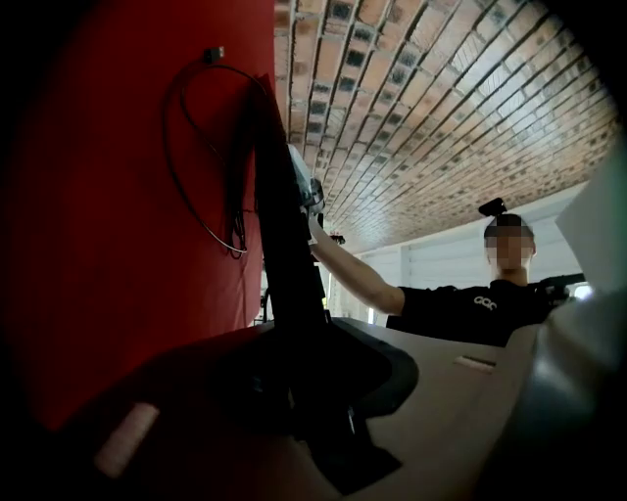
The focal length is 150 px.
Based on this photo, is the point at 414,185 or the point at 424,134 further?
the point at 414,185

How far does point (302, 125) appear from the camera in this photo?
41.9 cm

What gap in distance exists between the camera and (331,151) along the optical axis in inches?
21.06

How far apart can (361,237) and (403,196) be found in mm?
1175

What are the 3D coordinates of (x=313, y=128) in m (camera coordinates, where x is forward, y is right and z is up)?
(0.432, -0.003, 0.409)

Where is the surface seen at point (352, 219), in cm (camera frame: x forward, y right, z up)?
(131.4, 34.9, 24.8)

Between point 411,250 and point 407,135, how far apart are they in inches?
103.24

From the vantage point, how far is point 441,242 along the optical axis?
5.995 feet

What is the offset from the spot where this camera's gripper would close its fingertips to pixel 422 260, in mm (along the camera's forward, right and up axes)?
(2104, 1870, -191)

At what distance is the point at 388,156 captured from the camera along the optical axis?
522 millimetres

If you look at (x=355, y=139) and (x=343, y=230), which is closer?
(x=355, y=139)

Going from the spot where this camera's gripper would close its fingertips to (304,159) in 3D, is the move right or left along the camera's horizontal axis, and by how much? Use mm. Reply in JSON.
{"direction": "left", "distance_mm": 51}

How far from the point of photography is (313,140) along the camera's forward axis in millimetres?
486

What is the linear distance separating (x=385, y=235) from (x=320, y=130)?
163.3 cm

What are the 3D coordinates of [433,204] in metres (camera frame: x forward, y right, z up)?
(0.866, 0.852, 0.298)

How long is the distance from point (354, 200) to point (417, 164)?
0.461 metres

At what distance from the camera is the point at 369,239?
81.03 inches

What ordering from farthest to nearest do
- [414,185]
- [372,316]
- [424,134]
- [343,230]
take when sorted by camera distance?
[372,316] → [343,230] → [414,185] → [424,134]

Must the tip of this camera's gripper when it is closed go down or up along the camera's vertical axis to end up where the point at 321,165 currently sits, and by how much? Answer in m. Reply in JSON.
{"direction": "up", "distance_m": 0.427}

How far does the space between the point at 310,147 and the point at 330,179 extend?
9.51 inches

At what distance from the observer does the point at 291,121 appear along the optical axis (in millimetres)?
402

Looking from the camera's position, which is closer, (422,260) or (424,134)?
(424,134)

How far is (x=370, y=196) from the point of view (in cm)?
86.9

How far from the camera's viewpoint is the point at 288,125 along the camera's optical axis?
419 mm

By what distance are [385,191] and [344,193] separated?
0.809 feet

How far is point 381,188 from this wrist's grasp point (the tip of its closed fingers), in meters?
0.852

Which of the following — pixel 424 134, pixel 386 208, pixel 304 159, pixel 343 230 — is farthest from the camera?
pixel 343 230
